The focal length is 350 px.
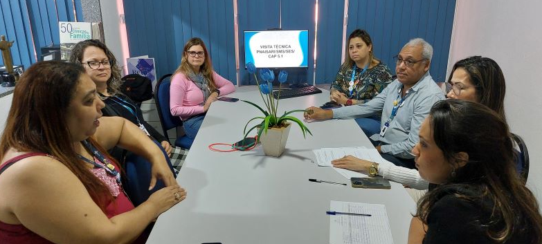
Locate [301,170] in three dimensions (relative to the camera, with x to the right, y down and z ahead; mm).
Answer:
(137, 218, 1567)

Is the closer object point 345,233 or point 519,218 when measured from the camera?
point 519,218

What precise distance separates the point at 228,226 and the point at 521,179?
89 cm

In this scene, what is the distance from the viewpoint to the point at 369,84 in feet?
9.39

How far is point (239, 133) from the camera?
6.76 feet

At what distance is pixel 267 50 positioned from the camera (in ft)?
11.1

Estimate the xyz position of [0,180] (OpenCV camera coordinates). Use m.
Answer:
(-0.69, 0.15, 0.88)

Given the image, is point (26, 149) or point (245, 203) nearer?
point (26, 149)

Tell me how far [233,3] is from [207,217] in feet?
8.76

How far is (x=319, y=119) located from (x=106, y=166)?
1412mm

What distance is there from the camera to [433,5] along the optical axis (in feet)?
11.3

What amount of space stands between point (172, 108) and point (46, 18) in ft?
4.49

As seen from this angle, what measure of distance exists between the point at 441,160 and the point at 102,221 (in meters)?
0.96

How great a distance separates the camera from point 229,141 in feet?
6.33

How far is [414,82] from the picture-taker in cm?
212

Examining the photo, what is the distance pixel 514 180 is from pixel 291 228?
64 centimetres

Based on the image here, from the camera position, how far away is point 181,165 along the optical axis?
6.88 ft

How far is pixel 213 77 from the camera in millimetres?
3048

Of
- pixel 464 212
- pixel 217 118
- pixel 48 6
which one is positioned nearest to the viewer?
pixel 464 212

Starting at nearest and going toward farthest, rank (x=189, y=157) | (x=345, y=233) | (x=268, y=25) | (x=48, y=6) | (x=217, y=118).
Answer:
(x=345, y=233) < (x=189, y=157) < (x=217, y=118) < (x=48, y=6) < (x=268, y=25)

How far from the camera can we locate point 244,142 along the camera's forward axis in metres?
1.85

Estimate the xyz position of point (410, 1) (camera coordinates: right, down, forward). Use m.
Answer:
(1.38, -1.19, 3.44)

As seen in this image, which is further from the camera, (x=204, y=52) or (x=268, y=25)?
(x=268, y=25)
